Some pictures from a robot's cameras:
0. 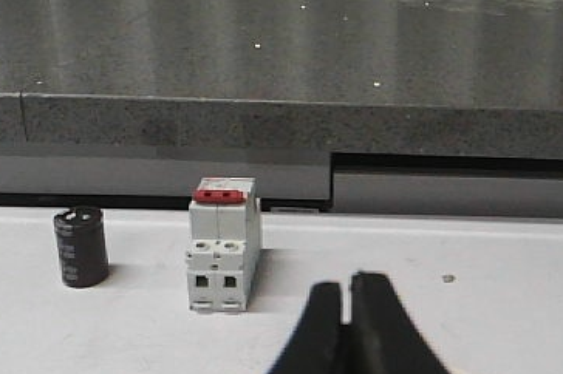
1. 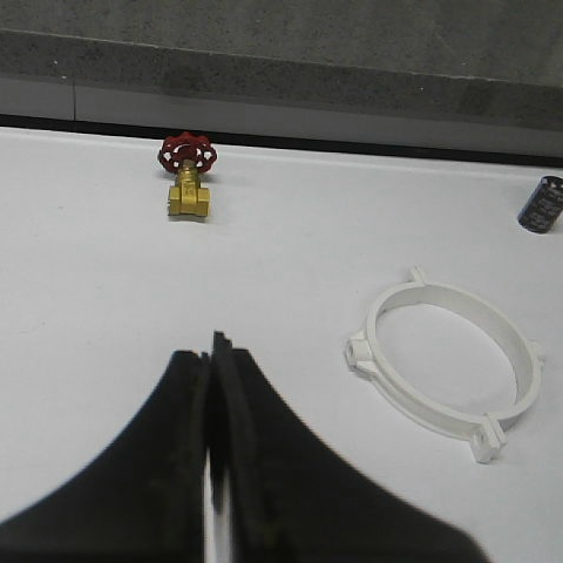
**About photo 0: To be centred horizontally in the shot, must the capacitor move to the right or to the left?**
Right

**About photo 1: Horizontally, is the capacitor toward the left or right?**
Right

